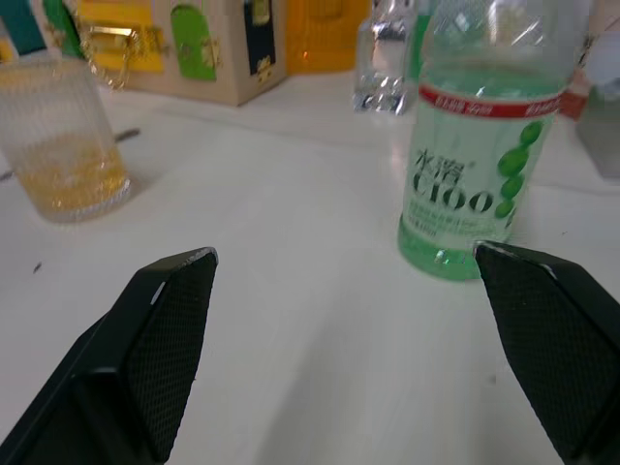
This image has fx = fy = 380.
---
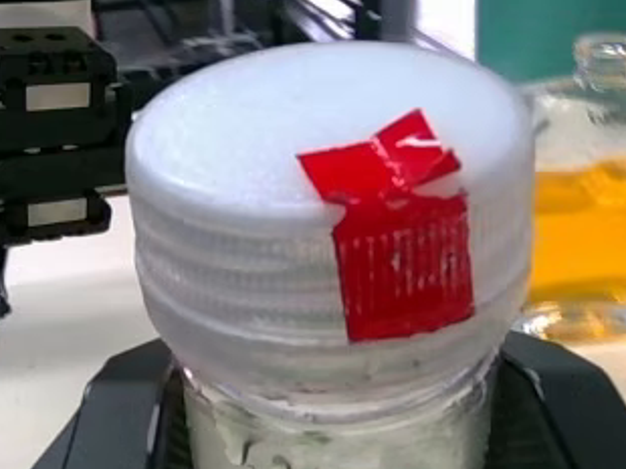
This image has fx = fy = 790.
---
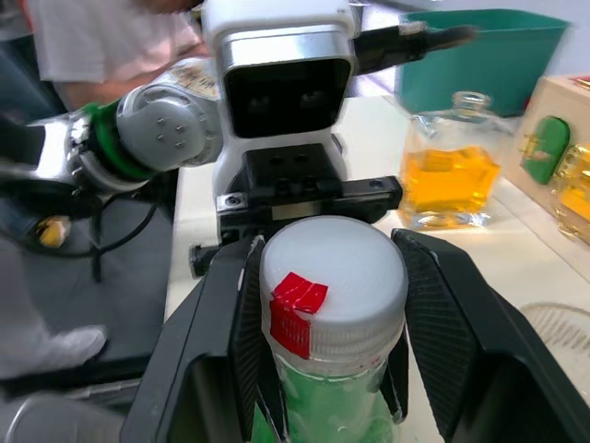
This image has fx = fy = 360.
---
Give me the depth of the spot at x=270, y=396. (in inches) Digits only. 4.4
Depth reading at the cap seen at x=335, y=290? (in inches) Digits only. 3.2
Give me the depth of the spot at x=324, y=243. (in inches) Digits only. 3.6
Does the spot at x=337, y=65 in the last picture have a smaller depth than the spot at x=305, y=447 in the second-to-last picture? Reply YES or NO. NO
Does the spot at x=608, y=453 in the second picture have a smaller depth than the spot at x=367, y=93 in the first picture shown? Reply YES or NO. YES
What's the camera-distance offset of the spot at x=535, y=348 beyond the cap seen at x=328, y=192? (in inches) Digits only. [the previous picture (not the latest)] 0.9
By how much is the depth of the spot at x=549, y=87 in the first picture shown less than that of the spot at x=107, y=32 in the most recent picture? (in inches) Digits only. 28.7
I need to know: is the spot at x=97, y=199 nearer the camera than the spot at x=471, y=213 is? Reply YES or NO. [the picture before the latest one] NO
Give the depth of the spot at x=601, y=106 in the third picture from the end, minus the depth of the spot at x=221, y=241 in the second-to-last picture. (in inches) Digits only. 9.4
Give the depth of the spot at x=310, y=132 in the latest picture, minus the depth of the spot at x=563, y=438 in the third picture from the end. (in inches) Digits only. 3.0
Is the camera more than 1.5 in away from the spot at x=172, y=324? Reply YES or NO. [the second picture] YES
